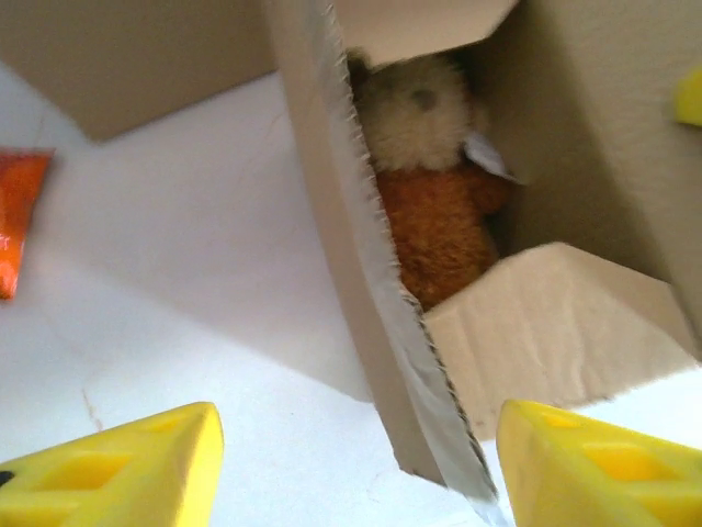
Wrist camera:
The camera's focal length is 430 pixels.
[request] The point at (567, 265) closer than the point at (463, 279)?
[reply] Yes.
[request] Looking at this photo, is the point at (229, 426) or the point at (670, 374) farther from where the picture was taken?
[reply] It's the point at (229, 426).
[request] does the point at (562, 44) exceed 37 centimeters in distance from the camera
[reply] No.
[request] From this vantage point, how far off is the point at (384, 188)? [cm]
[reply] Depth: 26.2 centimeters.
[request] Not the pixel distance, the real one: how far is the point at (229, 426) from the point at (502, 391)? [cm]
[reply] roughly 23.0 centimeters
